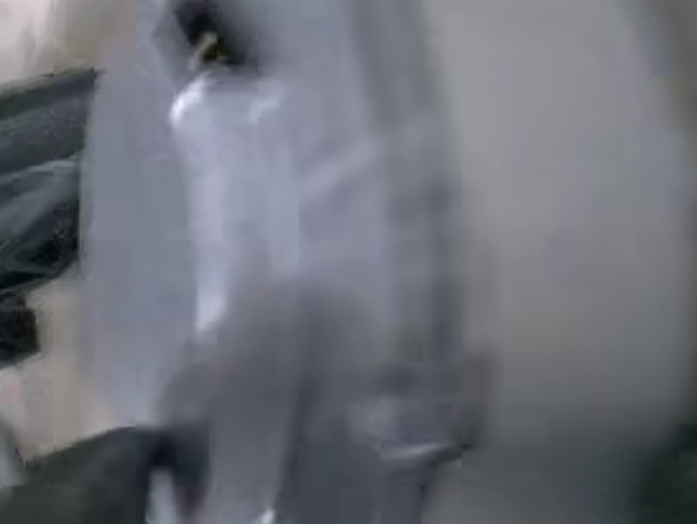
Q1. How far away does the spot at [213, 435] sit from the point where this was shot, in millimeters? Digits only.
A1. 92

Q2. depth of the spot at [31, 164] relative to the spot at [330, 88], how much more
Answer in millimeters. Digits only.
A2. 74

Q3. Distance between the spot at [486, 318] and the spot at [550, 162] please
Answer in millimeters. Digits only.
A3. 14

